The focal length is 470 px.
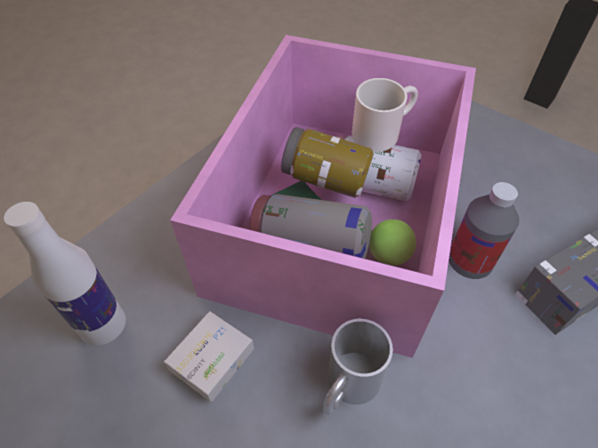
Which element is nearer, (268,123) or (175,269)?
(175,269)

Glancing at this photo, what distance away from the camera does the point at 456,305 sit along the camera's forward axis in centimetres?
64.5

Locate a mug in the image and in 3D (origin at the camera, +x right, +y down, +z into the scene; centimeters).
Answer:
(358,356), at (7.5, 16.8, 59.7)

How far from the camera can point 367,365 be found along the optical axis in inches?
23.18

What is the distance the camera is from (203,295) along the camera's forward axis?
647mm

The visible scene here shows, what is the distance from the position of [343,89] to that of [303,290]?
39.0 centimetres

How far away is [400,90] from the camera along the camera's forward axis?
681 millimetres

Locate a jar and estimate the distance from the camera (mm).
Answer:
(327, 161), 645 mm

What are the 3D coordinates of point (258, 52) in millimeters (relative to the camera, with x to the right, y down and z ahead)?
(-193, -818, 2258)

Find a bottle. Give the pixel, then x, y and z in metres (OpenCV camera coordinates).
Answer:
[485,232], at (0.236, 0.011, 0.591)

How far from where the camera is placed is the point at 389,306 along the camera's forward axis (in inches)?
20.46

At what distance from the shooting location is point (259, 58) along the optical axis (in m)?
2.230

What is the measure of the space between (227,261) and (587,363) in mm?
472

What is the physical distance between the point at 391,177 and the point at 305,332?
0.263m

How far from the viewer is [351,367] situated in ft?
1.928

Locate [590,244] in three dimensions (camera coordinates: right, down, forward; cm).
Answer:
(38.7, 2.8, 61.7)

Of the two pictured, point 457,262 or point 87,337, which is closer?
point 87,337

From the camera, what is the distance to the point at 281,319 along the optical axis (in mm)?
629

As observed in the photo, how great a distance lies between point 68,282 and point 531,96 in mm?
2033
